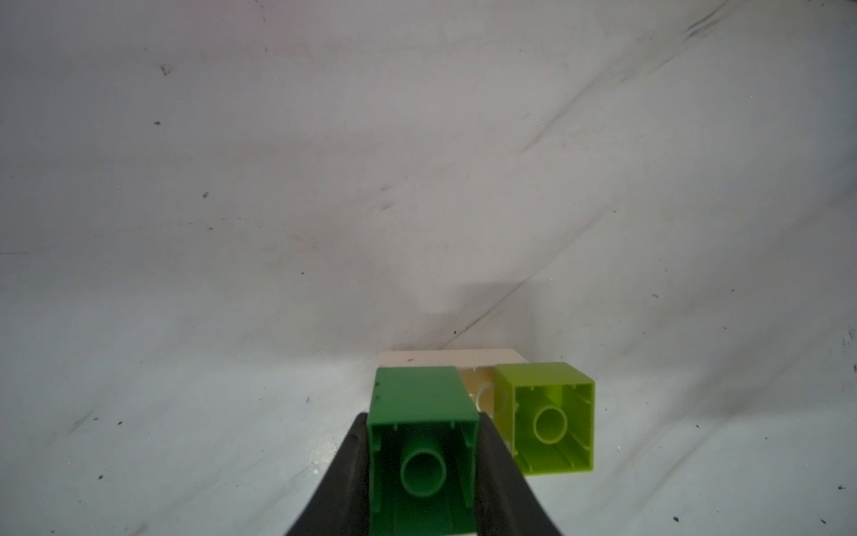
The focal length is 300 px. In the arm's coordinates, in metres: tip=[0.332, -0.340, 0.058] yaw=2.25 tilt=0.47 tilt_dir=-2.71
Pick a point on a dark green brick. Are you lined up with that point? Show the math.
Dark green brick: pixel (417, 394)
Spot straight below the gripper: (425, 431)
Gap right in the picture ≈ -0.003 m
Gap up in the picture ≈ 0.011 m
Picture right, in the arm's axes = (cos(yaw), sin(yaw)) = (cos(2.25), sin(2.25)) = (-0.628, 0.778)
Picture up, in the arm's axes = (-sin(yaw), cos(yaw)) = (-0.778, -0.628)
Move = gap right · picture right + gap up · picture up = -0.003 · (-0.628, 0.778) + 0.011 · (-0.778, -0.628) = (-0.007, -0.009) m
Goal = tip + move = (0.332, -0.340) + (-0.007, -0.009) = (0.325, -0.349) m
Distance to move = √((-0.007)² + (-0.009)²) = 0.011 m
Lined up (within 0.02 m)? 0.011 < 0.02, so yes
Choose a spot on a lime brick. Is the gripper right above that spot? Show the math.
Lime brick: pixel (547, 417)
Spot straight below the gripper: (425, 431)
Gap right in the picture ≈ 0.047 m
Gap up in the picture ≈ -0.003 m
Picture right, in the arm's axes = (cos(yaw), sin(yaw)) = (cos(2.25), sin(2.25)) = (-0.628, 0.778)
Picture up, in the arm's axes = (-sin(yaw), cos(yaw)) = (-0.778, -0.628)
Move = gap right · picture right + gap up · picture up = 0.047 · (-0.628, 0.778) + (-0.003) · (-0.778, -0.628) = (-0.027, 0.038) m
Goal = tip + move = (0.332, -0.340) + (-0.027, 0.038) = (0.305, -0.302) m
Distance to move = √((-0.027)² + 0.038²) = 0.047 m
Lined up (within 0.02 m)? 0.047 ≥ 0.02, so no
